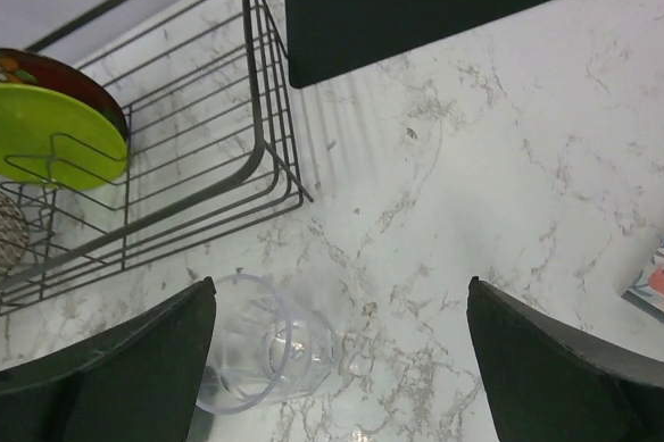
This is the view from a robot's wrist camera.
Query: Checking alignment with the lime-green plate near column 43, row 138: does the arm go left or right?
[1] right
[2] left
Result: 2
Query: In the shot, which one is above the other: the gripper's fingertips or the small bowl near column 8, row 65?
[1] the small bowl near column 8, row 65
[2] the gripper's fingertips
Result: 1
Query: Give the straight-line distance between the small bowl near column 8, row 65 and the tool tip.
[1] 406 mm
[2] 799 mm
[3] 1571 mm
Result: 1
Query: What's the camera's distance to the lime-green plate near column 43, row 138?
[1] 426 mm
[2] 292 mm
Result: 1
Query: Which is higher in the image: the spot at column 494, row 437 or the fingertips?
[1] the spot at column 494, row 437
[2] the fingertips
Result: 2
